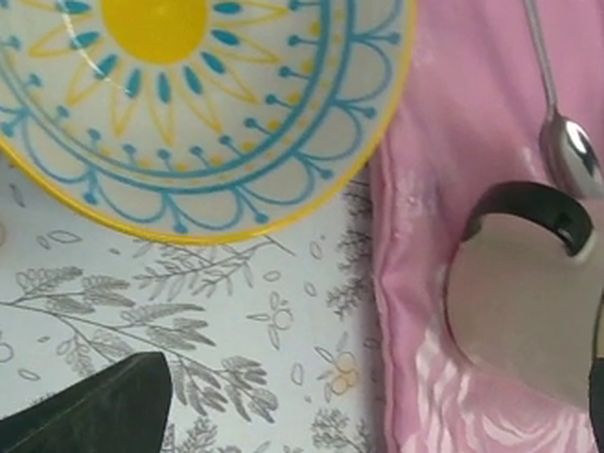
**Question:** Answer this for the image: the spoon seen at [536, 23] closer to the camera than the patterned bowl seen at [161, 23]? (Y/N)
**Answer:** N

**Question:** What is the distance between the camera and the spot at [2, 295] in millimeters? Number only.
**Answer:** 225

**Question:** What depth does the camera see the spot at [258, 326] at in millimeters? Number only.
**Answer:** 271

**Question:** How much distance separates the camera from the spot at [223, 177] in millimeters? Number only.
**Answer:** 207

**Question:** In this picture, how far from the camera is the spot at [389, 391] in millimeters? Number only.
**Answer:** 289

